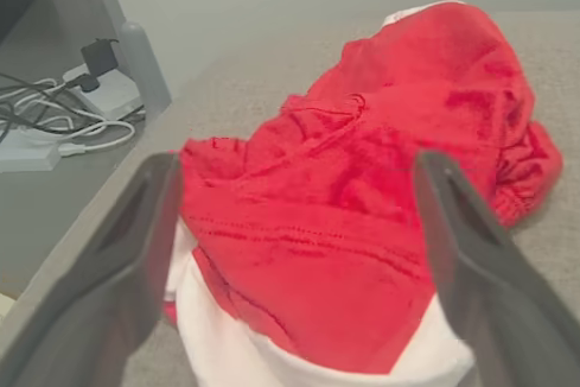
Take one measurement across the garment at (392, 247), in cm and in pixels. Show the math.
Actual size ~ 17.6 cm
Opposite edges: (192, 372), (554, 146)
Size in pixels = sqrt((554 - 192)**2 + (372 - 146)**2) = 427 px
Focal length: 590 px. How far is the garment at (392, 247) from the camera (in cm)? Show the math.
Depth = focal length * actual size / size in pixels = 590 * 17.6 / 427 = 24.3 cm
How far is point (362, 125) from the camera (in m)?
0.256
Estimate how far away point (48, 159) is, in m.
1.051
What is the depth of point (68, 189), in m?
1.000
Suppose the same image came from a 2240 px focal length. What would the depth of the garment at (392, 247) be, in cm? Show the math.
Depth = focal length * actual size / size in pixels = 2240 * 17.6 / 427 = 92.3 cm
